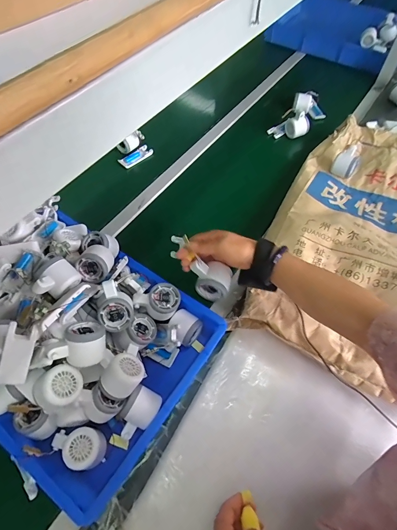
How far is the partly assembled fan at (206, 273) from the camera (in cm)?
54.6
